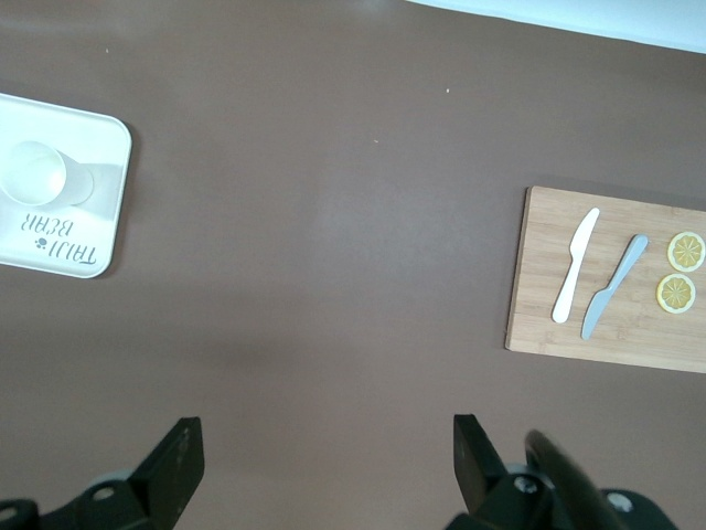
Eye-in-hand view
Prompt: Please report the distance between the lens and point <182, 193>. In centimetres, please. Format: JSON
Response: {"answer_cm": 58.6}

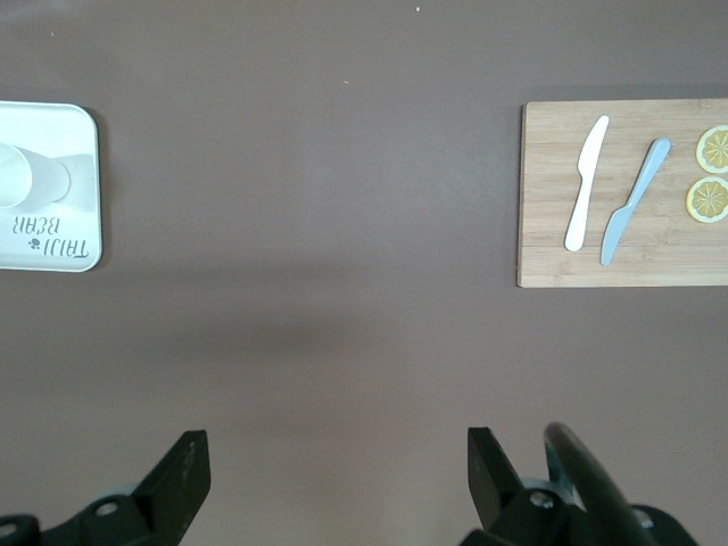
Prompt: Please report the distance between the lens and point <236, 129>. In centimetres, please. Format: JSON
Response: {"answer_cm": 57.6}

